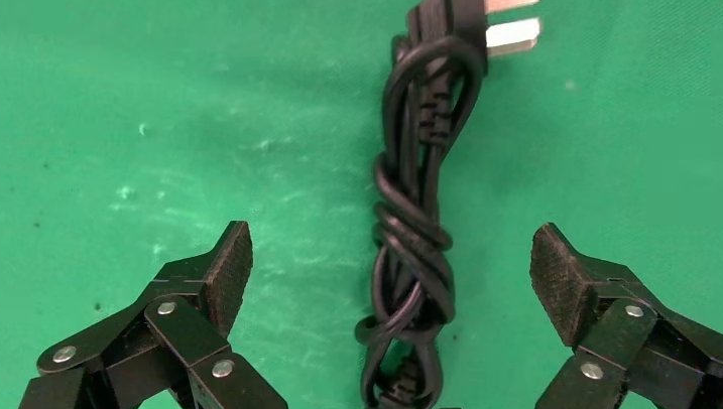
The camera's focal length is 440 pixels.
What depth would a depth sensor at the camera report for the pronged plug near (477, 12)? I need it in cm. Digits only.
=> 15.5
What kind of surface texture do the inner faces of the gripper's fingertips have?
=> They have a rough, finely textured surface.
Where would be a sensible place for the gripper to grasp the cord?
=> Around the middle of the bundle
Which of these is closer to the viewer: pixel (311, 402) or pixel (161, 108)?
=> pixel (161, 108)
depth from camera for pixel (291, 336)
I need it in cm. Digits only.
=> 22.0
Is pixel (549, 181) at less than 30 cm from the camera? Return a boolean.
=> true
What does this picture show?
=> A bundled black power cord with metal prongs lies on a green surface between two black gripper fingers.
